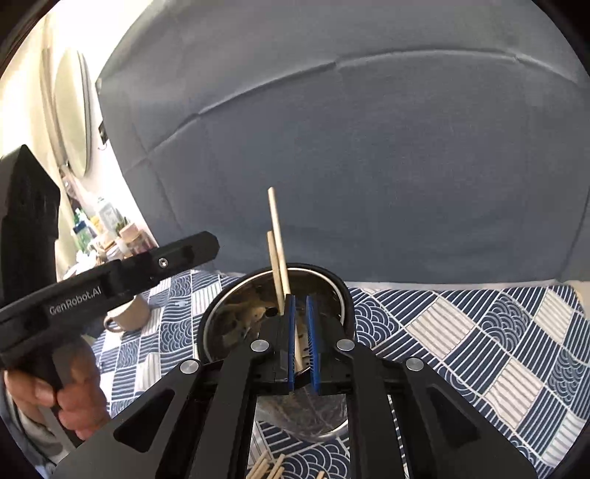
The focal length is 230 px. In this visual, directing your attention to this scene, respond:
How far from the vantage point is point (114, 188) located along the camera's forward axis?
0.523 m

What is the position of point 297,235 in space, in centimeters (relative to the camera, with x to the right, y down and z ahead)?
(0.4, -1.5, 34.3)

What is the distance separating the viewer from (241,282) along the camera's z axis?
0.179 m

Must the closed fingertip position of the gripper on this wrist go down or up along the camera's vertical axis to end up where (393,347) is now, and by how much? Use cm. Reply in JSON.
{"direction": "down", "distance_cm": 9.3}

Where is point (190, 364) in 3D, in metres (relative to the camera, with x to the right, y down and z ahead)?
(-0.037, 0.042, 0.066)

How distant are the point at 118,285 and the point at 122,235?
0.622m

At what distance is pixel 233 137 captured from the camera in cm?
28.0

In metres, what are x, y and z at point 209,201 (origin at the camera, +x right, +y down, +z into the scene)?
(-0.150, -0.078, 0.375)

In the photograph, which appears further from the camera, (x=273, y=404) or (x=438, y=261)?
(x=438, y=261)

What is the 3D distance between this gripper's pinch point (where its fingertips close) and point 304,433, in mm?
148

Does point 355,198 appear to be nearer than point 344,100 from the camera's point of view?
No

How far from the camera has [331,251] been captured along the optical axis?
0.334 meters

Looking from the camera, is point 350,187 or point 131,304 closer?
point 350,187

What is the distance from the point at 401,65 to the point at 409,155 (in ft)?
0.331

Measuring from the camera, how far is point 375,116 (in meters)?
0.200

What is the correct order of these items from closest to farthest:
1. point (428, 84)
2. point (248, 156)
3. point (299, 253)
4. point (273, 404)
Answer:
point (273, 404), point (428, 84), point (248, 156), point (299, 253)

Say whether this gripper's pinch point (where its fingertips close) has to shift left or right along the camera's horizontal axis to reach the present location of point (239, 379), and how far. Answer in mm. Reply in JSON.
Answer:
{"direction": "left", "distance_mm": 19}

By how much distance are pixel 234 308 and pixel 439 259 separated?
0.267 m

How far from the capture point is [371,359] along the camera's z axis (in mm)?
70

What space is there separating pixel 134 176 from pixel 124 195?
13.0 cm

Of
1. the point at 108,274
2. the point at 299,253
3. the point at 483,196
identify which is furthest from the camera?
the point at 299,253

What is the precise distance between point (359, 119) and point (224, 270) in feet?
1.327

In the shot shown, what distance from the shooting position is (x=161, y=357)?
31.8 cm

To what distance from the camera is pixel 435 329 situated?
0.794ft

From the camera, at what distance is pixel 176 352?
0.326 m

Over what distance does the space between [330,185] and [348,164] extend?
3.7 centimetres

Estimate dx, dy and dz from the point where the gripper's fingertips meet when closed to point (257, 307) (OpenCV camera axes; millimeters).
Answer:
(-32, 15, 54)
